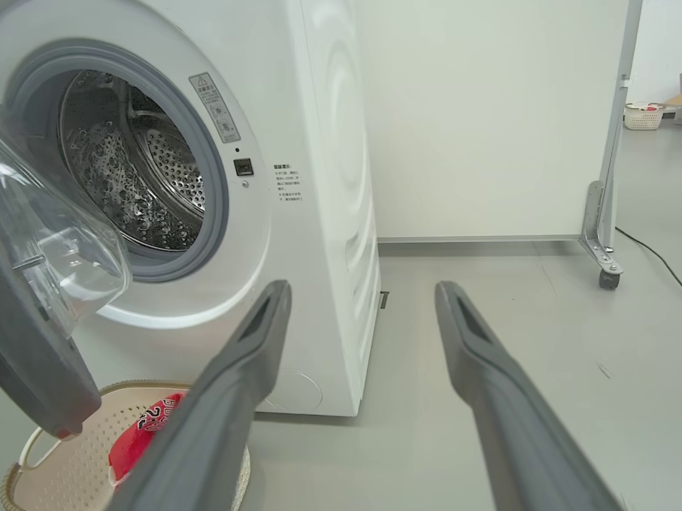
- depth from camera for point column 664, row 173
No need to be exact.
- Close to 62 inches.
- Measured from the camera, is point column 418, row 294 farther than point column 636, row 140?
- No.
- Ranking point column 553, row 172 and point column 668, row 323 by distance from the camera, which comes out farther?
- point column 553, row 172
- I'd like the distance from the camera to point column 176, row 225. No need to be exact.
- The depth is 23 inches.
